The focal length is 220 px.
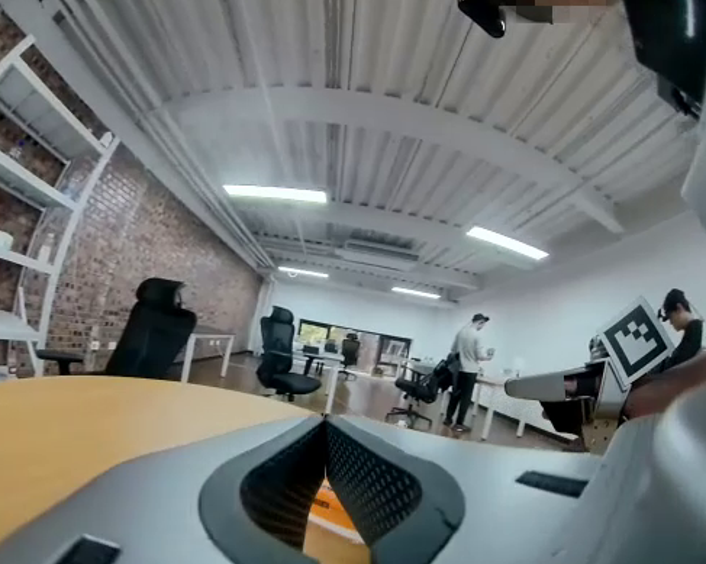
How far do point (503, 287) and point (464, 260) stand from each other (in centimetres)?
94.3

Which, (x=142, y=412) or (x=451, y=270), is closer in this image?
(x=142, y=412)

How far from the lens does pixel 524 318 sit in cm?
326.2

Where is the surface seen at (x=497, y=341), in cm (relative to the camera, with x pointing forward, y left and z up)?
(376.8, -279.8, -108.7)

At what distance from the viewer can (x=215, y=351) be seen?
3.754 m

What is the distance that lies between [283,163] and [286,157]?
275 mm

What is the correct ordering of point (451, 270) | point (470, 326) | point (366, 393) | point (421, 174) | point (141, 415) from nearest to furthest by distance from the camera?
point (141, 415) → point (421, 174) → point (470, 326) → point (366, 393) → point (451, 270)

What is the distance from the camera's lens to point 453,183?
2.368 meters

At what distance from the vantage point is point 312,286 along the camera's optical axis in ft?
18.099

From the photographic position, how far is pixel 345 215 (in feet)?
9.985

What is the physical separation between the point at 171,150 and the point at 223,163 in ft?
2.717

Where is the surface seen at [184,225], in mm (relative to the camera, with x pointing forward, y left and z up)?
(2476, 2285, 827)

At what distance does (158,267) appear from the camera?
2095mm

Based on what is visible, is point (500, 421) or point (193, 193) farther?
point (500, 421)

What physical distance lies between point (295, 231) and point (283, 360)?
9.321ft

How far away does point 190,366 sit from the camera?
275.9cm

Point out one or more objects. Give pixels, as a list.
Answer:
- orange box [334, 503]

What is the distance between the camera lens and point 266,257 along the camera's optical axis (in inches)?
184.89
